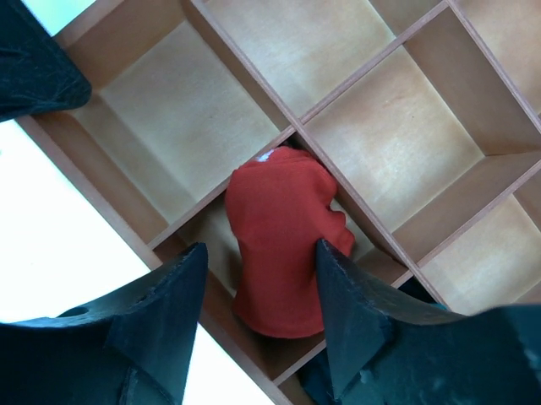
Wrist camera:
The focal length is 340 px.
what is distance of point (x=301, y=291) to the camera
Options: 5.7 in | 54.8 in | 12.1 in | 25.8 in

5.7 in

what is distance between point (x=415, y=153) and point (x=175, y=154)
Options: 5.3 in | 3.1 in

5.3 in

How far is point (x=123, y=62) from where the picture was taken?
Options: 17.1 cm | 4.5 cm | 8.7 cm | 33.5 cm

17.1 cm

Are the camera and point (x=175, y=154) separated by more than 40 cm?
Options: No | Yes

No

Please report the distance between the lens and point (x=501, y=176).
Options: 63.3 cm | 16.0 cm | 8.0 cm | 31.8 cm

16.0 cm

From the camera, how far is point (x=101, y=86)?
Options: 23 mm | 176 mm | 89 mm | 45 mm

176 mm

